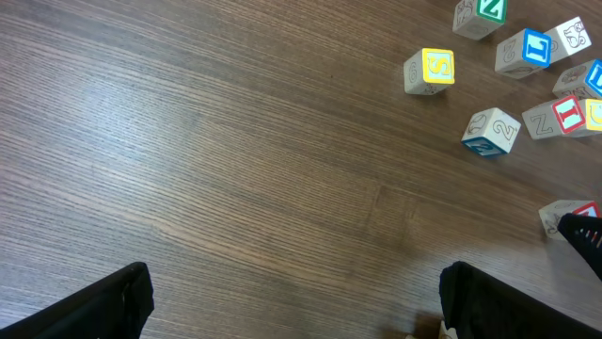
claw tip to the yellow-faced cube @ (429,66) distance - 224 mm
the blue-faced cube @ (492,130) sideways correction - Right by 163 mm
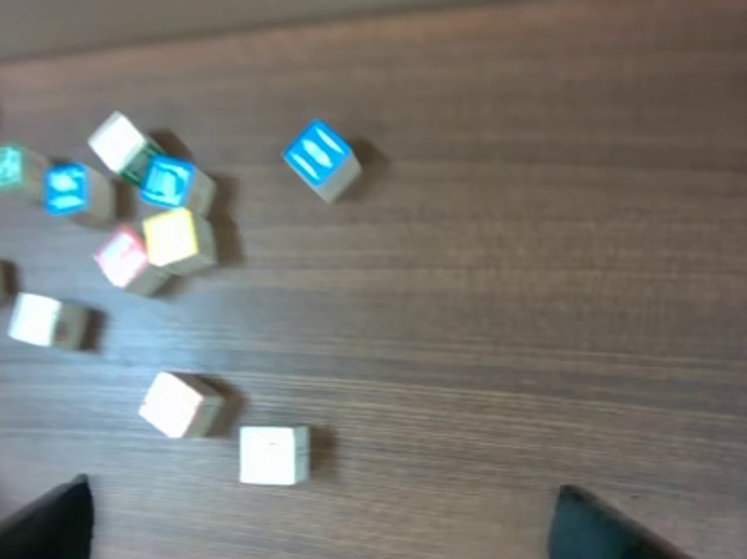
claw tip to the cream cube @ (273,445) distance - 229 mm
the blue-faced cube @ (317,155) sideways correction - Left by 4 mm
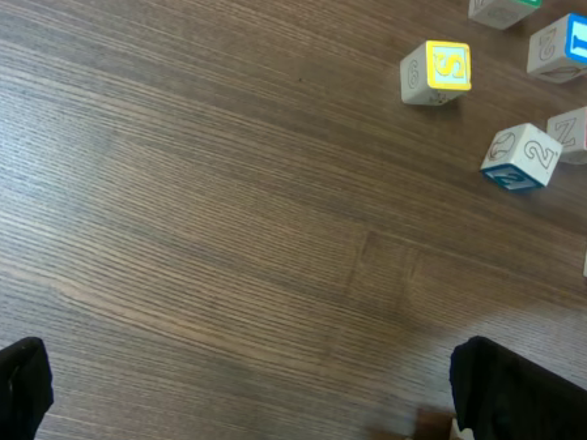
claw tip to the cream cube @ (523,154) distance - 242 mm
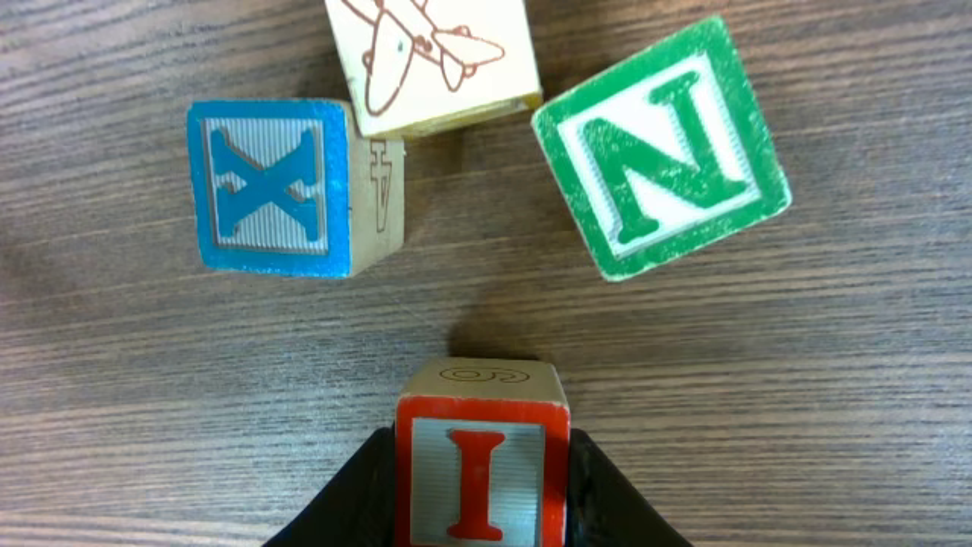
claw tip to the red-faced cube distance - 16 mm
